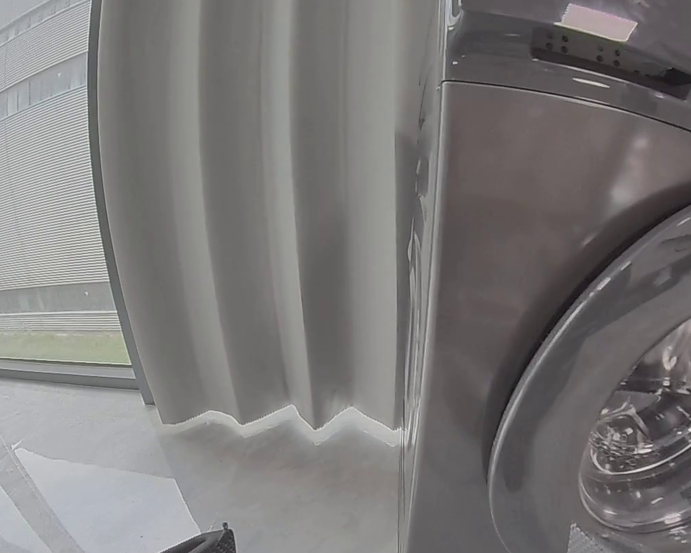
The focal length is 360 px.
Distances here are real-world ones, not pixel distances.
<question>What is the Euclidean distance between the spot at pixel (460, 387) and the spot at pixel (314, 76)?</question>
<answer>686 mm</answer>
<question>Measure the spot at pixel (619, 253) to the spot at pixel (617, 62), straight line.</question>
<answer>131 mm</answer>
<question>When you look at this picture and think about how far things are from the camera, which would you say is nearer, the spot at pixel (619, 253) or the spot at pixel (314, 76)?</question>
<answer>the spot at pixel (619, 253)</answer>
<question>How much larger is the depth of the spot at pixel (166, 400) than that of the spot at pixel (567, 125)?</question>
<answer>732 mm</answer>
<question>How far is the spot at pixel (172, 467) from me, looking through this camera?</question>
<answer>805 mm</answer>
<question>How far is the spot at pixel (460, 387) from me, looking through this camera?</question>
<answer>258 mm</answer>
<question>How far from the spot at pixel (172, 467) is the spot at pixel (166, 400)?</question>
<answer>195 mm</answer>
